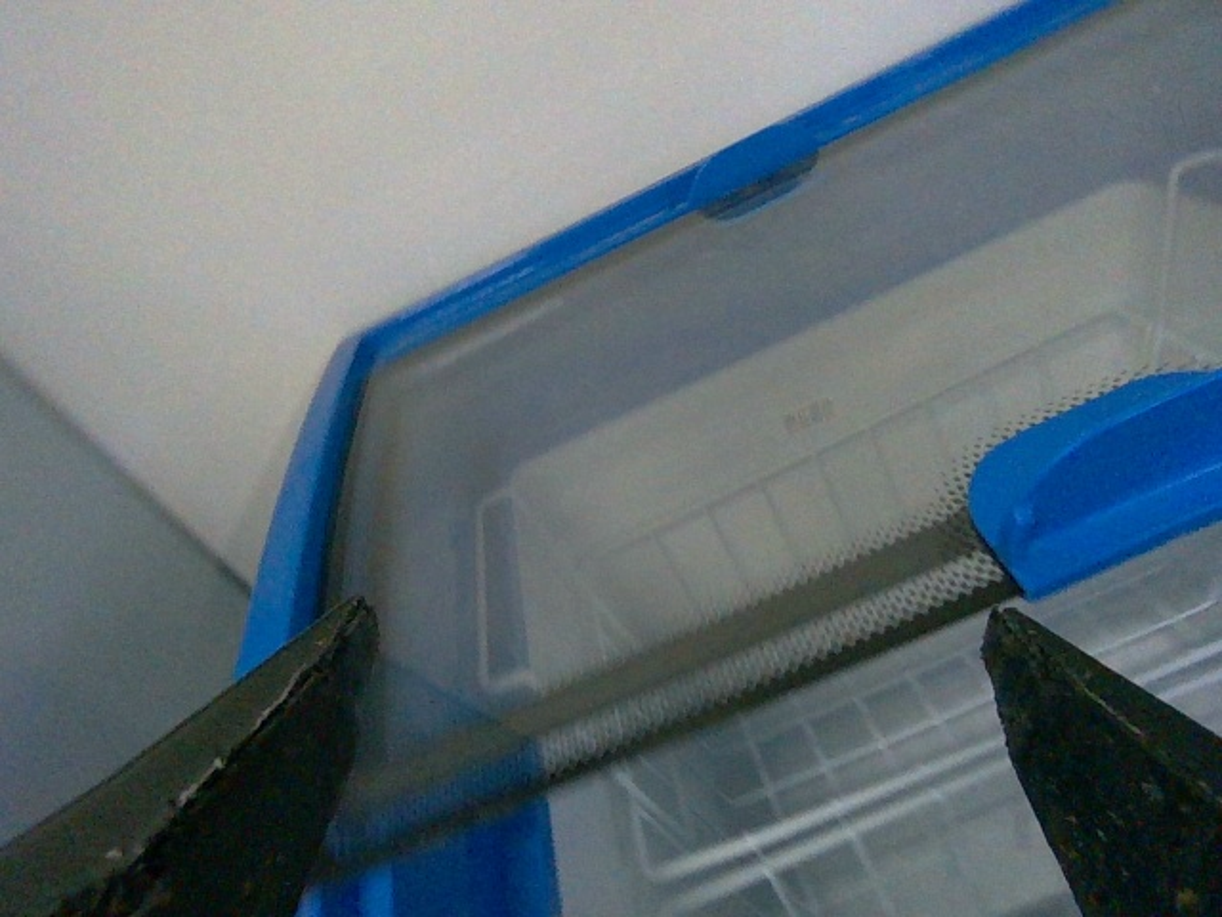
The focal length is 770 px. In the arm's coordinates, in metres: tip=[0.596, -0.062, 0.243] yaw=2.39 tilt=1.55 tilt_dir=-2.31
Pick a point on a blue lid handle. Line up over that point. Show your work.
Blue lid handle: pixel (1108, 480)
Going straight down, the gripper lands at: (847, 902)
Error right in the picture ≈ 0.082 m
Error up in the picture ≈ 0.069 m
Picture right, in the arm's axes = (cos(yaw), sin(yaw)) = (cos(2.39), sin(2.39)) = (-0.731, 0.683)
Picture up, in the arm's axes = (-sin(yaw), cos(yaw)) = (-0.683, -0.731)
Move = error right × picture right + error up × picture up = 0.082 × (-0.731, 0.683) + 0.069 × (-0.683, -0.731) = (-0.107, 0.006) m
Goal = tip + move = (0.596, -0.062) + (-0.107, 0.006) = (0.489, -0.056) m
Length of the move = √((-0.107)² + 0.006²) = 0.107 m
Lined up to begin with (within 0.02 m)? 0.107 ≥ 0.02, so no
